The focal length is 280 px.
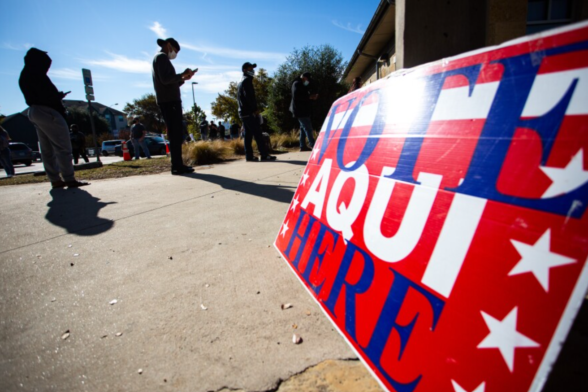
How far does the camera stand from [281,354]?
3.47 ft

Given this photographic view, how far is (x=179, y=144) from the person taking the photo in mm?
4984

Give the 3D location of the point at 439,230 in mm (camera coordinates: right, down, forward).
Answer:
(433, 103, 841)

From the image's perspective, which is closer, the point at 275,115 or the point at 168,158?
the point at 168,158

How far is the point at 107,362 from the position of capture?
1.06 m

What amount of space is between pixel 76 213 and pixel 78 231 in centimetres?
65

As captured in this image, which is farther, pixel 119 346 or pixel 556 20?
pixel 556 20

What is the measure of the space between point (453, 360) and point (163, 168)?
6.66 m

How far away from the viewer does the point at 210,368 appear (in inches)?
39.9

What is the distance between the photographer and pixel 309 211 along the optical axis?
64.6 inches

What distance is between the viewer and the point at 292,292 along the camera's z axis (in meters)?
1.42

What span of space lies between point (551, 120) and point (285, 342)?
1.08m

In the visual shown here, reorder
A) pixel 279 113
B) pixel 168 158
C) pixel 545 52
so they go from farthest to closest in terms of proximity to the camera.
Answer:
pixel 279 113 → pixel 168 158 → pixel 545 52

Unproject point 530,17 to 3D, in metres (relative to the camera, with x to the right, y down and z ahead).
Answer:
(4.11, -3.09, 4.91)

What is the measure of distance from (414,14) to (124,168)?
6.75 meters

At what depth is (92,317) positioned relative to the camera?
1.32 m

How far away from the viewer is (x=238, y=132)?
1664 cm

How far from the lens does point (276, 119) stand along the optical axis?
1434 centimetres

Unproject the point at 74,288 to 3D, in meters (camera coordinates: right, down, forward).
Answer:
(-1.22, 0.51, 1.57)

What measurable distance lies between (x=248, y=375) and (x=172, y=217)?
6.57 ft

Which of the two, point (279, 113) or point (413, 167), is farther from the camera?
point (279, 113)

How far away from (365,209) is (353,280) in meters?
0.29

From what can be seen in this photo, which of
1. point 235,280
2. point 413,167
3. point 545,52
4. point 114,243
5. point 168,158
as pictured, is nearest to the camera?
point 545,52
